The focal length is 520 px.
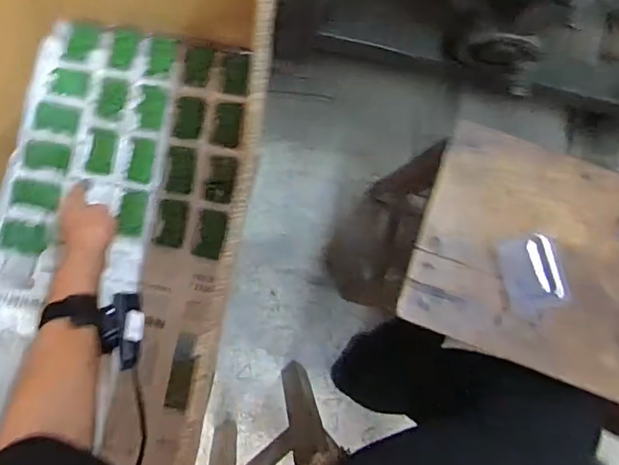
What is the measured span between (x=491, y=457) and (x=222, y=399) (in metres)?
0.54

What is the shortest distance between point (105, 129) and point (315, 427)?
0.54 metres

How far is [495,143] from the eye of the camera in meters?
0.66

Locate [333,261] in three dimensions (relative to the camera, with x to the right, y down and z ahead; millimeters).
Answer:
(47, 57, 1104)

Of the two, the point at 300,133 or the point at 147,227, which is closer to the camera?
the point at 147,227

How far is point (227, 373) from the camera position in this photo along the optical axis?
3.574ft

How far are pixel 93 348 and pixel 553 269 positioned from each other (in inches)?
20.03

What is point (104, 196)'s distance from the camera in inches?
26.89

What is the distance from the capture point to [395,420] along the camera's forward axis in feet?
3.47

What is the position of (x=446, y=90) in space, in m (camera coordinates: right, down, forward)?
(0.309, -0.325, 1.192)

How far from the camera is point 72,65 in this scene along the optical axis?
0.70m

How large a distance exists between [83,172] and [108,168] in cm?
3.6

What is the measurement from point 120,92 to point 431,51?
22.48 inches

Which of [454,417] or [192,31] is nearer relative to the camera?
[192,31]

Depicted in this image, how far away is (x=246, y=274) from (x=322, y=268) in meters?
0.16

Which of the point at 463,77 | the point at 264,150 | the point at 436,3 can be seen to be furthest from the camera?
the point at 463,77

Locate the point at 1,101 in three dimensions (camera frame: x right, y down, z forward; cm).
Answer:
(-38.6, -16.3, 60.1)

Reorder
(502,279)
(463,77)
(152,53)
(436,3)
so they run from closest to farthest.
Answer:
(502,279), (152,53), (436,3), (463,77)

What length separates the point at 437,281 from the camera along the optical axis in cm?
65.1

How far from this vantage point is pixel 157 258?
701mm

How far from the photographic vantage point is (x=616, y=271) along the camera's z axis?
666 mm

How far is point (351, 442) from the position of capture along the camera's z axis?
3.630 feet

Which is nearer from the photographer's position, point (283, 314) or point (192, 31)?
point (192, 31)
